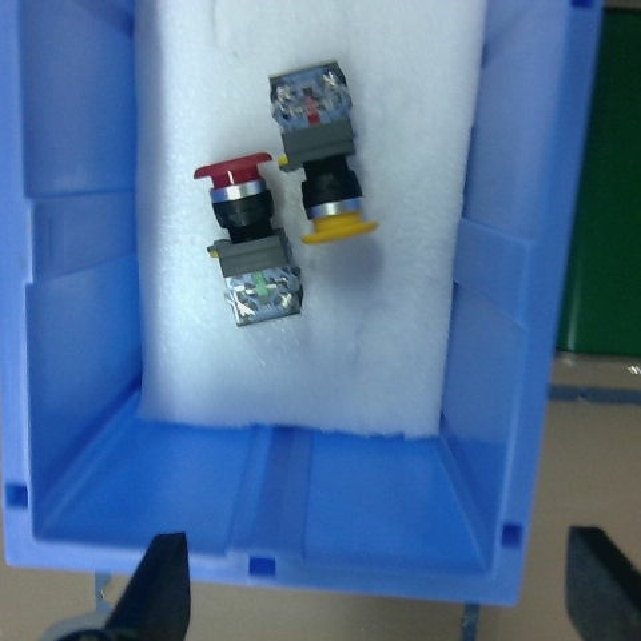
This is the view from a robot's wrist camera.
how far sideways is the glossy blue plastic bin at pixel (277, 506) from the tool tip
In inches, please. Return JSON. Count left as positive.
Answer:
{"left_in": 1.3}
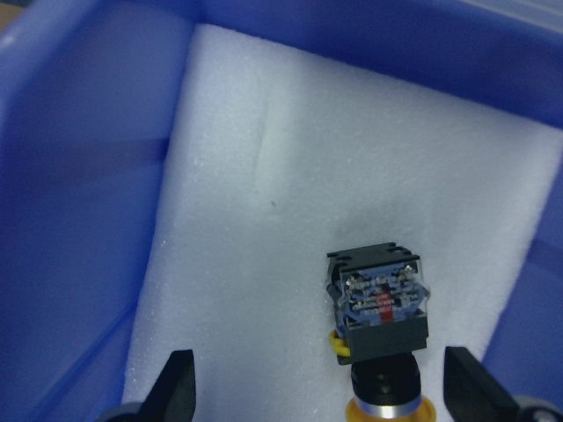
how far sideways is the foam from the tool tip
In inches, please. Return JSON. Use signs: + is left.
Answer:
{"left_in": 0.1}
